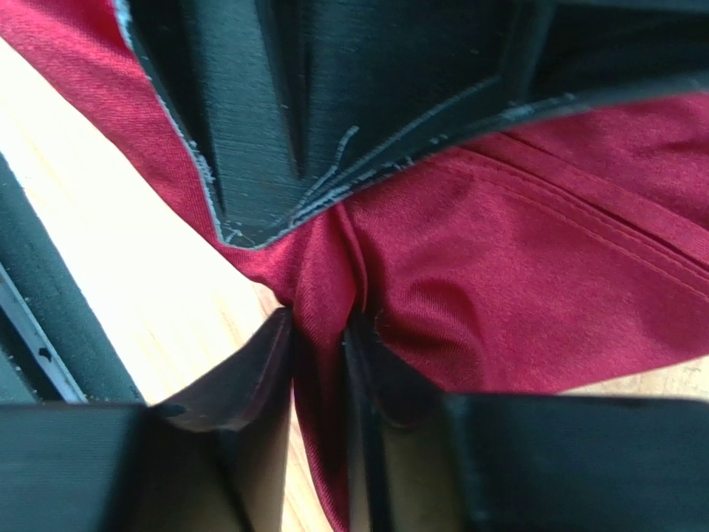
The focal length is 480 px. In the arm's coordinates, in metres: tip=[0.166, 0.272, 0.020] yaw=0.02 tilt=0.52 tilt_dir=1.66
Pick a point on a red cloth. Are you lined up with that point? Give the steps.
Red cloth: pixel (567, 257)
Going straight down, the gripper lands at: (314, 319)
Offset right in the picture ≈ 0.074 m
Offset up in the picture ≈ 0.022 m
Picture right, in the arm's axes = (cos(yaw), sin(yaw)) = (cos(0.02), sin(0.02)) = (1.000, 0.020)
Picture up, in the arm's axes = (-sin(yaw), cos(yaw)) = (-0.020, 1.000)
Move = offset right · picture right + offset up · picture up = 0.074 · (1.000, 0.020) + 0.022 · (-0.020, 1.000) = (0.074, 0.023) m
Goal = tip + move = (0.166, 0.272) + (0.074, 0.023) = (0.240, 0.295) m
Distance to move = √(0.074² + 0.023²) = 0.077 m
Lined up (within 0.02 m)? 0.077 ≥ 0.02, so no
